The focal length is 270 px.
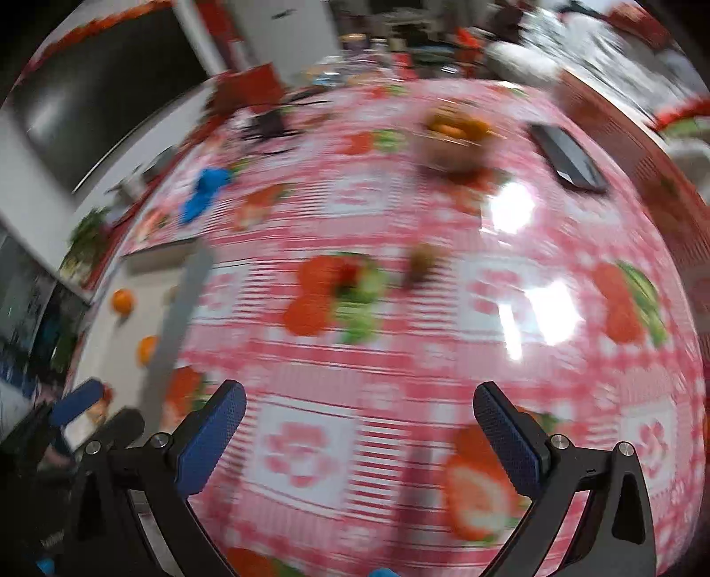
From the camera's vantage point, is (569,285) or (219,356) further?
(219,356)

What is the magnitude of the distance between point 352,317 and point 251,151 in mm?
408

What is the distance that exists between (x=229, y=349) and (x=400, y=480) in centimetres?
16.2

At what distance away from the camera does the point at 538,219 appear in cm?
19.7

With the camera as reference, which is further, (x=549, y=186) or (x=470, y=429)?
(x=549, y=186)

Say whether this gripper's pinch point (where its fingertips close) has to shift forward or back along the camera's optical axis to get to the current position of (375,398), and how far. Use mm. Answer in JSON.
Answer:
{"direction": "forward", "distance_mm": 31}

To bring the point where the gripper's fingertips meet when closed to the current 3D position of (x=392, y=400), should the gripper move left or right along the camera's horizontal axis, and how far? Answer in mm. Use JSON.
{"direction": "right", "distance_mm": 20}

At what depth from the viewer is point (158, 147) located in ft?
4.896

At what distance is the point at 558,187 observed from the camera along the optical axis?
211 millimetres

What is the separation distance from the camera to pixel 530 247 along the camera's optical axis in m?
0.186

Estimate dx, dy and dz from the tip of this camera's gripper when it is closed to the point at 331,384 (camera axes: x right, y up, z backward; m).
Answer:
(-0.018, -0.015, -0.043)

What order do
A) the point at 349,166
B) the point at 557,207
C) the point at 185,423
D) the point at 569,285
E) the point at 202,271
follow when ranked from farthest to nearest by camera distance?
the point at 349,166, the point at 202,271, the point at 557,207, the point at 569,285, the point at 185,423

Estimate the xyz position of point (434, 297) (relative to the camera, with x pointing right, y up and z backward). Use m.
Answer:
(0.053, 0.005, -0.186)

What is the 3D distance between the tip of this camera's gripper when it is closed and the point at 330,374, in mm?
51

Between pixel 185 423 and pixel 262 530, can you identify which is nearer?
pixel 185 423

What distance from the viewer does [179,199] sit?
15.71 inches

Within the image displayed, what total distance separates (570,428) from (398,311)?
14.3cm

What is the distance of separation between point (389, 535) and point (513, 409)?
0.349 ft

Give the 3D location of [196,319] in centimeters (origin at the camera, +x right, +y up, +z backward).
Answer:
(-15.6, -1.5, -23.3)

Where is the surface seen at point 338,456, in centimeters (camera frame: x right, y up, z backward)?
(-1.2, -9.2, -14.6)

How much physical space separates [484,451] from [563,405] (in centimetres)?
5.9

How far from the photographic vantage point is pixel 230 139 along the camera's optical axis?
1.613ft

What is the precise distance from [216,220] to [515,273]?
343 mm

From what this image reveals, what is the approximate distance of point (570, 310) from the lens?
0.153m

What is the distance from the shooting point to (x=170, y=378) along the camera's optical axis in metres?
0.202

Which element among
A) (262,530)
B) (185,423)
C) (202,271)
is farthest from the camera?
(202,271)

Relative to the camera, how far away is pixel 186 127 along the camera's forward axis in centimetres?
172.8
